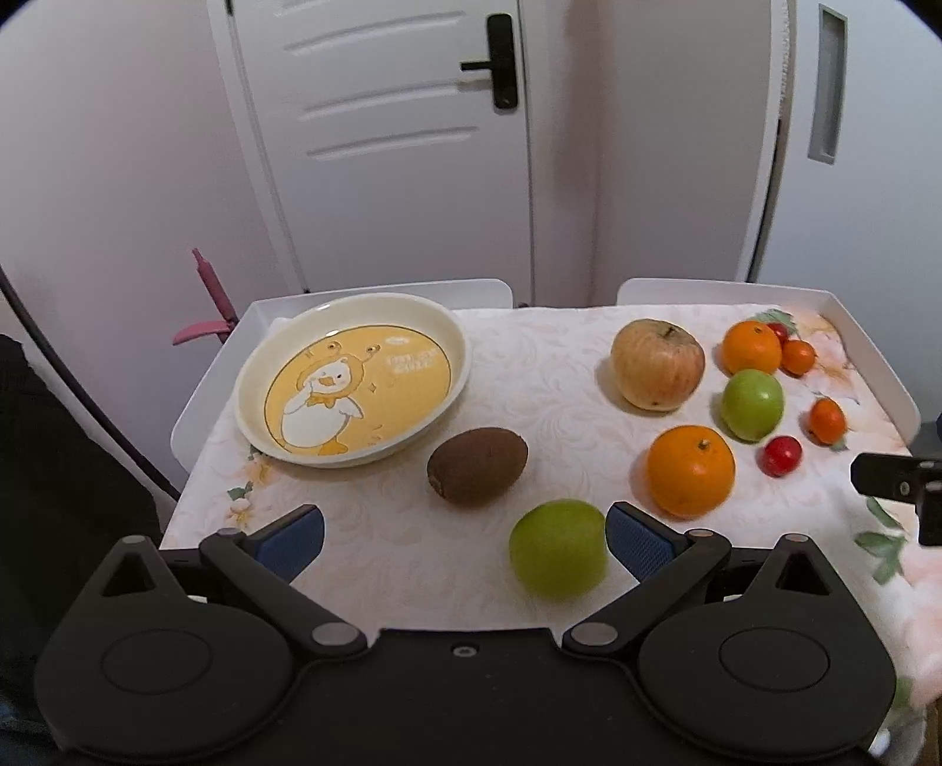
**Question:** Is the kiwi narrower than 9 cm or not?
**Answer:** Yes.

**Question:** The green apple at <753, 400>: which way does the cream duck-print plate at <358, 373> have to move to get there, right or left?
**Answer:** Right.

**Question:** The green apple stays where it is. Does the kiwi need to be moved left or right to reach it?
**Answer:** Right.

